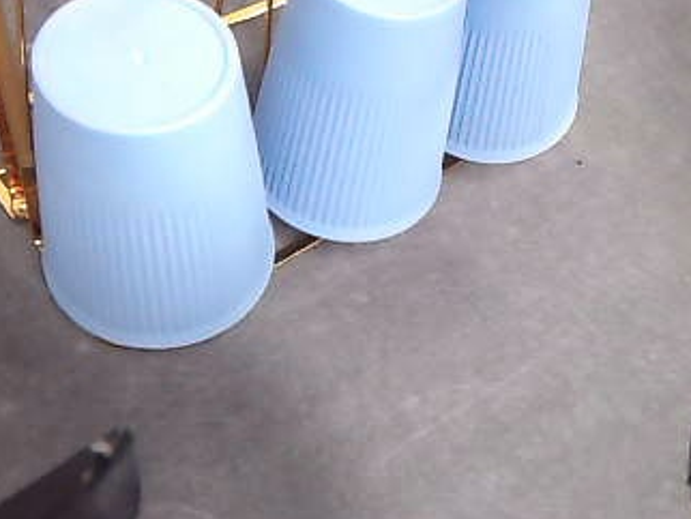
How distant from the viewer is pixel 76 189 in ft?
0.976

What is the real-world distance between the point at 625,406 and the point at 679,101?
7.43 inches

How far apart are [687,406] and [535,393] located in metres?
0.070

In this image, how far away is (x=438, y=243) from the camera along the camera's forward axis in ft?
1.456

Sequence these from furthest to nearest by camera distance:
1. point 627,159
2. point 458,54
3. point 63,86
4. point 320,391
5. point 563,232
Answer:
point 627,159 > point 563,232 > point 320,391 > point 458,54 > point 63,86

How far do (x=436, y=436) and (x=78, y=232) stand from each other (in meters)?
0.167

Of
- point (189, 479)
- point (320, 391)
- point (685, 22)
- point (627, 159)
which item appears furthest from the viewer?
point (685, 22)

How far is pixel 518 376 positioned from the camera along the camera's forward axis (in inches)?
16.39

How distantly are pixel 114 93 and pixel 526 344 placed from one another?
0.730ft

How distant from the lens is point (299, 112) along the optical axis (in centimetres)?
34.7

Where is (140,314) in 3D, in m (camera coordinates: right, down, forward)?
(-0.069, 0.018, 0.339)

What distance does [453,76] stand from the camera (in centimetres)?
35.3

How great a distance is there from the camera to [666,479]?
404 mm

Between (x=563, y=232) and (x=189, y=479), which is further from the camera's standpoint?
(x=563, y=232)

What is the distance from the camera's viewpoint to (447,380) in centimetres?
41.0

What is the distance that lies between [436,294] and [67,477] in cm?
32.7

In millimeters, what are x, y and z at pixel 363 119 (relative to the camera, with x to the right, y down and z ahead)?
(6, -49, 339)

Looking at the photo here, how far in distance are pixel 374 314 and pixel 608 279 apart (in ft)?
0.377

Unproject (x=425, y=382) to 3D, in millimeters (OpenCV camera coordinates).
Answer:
(34, 52, 408)

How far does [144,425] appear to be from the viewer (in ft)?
1.249

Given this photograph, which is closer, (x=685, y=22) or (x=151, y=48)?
(x=151, y=48)

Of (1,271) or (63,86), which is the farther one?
(1,271)

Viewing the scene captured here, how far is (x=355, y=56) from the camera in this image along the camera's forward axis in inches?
12.59
